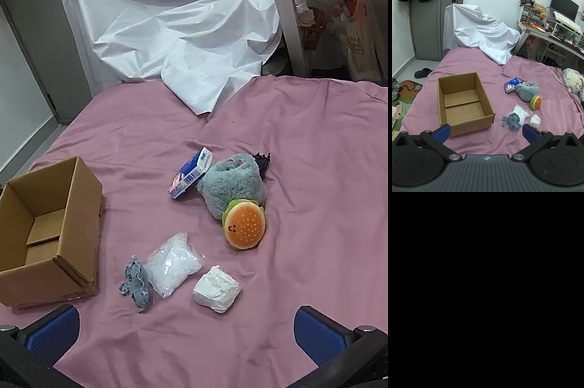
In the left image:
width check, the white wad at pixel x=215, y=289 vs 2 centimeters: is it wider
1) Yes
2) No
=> 1
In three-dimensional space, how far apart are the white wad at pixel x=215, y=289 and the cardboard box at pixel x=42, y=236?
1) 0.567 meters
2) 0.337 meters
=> 2
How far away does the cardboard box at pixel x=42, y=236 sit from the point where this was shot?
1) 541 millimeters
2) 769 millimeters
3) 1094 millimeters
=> 1
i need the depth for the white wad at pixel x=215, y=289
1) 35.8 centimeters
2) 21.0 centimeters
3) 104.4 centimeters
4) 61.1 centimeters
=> 1
